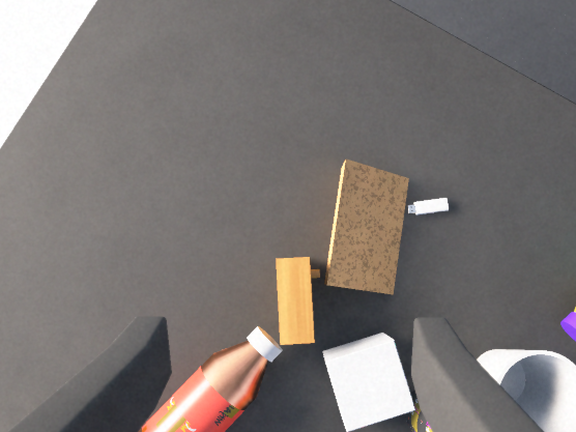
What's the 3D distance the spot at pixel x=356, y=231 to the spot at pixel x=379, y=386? 133 millimeters
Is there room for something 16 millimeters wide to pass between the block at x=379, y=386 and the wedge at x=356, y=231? yes
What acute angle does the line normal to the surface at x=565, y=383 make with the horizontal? 8 degrees
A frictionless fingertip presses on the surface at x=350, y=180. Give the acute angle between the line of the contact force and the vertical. 32 degrees
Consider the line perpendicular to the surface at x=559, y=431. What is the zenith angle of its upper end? 83 degrees
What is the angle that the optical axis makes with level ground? 84 degrees
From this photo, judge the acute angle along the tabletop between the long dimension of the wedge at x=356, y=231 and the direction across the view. 81 degrees
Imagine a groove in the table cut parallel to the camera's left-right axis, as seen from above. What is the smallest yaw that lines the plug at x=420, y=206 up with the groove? 8 degrees
